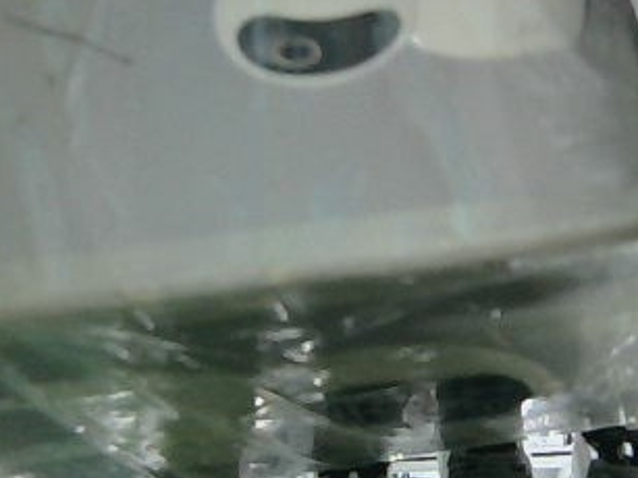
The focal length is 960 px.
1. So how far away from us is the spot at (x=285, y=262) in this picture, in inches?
4.2 inches
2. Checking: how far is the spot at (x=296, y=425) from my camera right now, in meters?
0.160 meters
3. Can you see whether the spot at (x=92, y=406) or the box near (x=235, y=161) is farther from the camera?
The spot at (x=92, y=406)
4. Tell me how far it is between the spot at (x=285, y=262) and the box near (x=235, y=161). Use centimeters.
1.6 centimeters
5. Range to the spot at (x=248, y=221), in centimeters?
11.1 centimeters
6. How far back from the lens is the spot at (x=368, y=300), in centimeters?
11.3 centimeters
